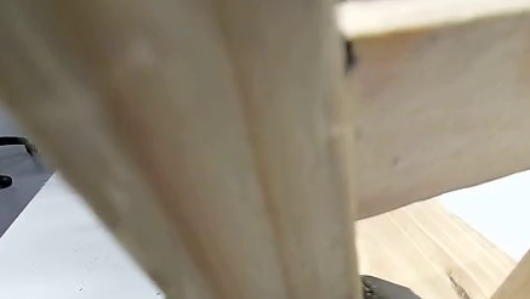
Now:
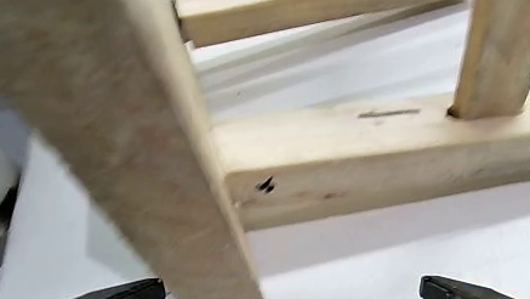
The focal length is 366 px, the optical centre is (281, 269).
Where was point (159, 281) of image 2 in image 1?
on the gripper
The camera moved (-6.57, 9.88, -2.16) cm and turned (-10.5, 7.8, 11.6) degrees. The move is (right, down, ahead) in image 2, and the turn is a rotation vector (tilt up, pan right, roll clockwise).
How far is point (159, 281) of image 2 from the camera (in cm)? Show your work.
Same point in image 1: it moves with the camera, so can't triangulate
Depth by eye ≈ 10.3 cm
